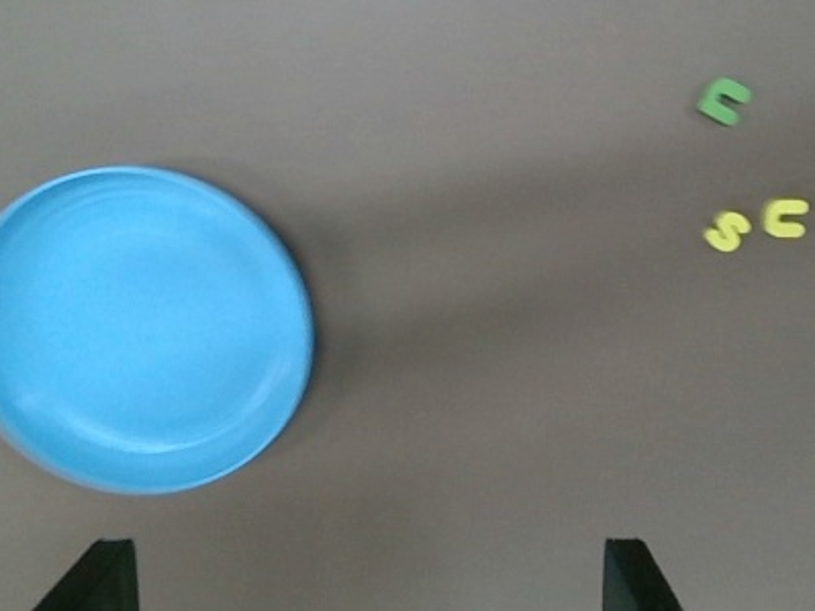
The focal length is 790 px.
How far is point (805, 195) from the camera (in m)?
0.48
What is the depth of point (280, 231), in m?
0.47
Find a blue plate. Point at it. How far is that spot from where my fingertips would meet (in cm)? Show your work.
Where the fingertips would meet: at (373, 555), depth ≈ 16.4 cm
Blue plate: at (133, 313), depth ≈ 47.0 cm
Forward = object depth − fingertip depth = 47.0 − 16.4 = 30.6 cm
Right of the fingertips ≈ -16.2 cm
Down from the fingertips ≈ -2.8 cm
Total distance = √(forward² + right² + down²) = √(30.6² + (-16.2)² + (-2.8)²) = 34.7 cm
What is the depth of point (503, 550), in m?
0.53
